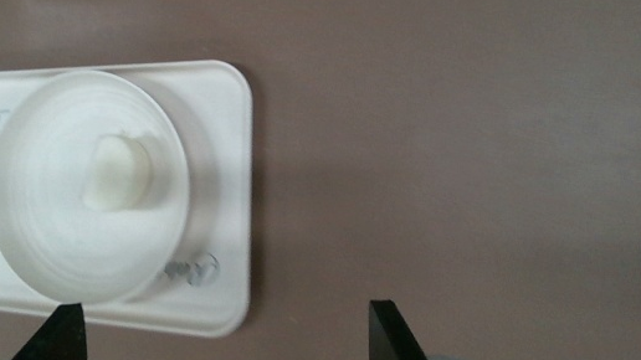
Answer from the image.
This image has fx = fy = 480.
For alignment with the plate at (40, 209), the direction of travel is left.
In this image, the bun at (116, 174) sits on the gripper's left.
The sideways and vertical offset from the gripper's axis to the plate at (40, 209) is 186 mm to the left and 40 mm down.
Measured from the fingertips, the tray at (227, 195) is 224 mm away.
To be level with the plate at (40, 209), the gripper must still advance 272 mm.
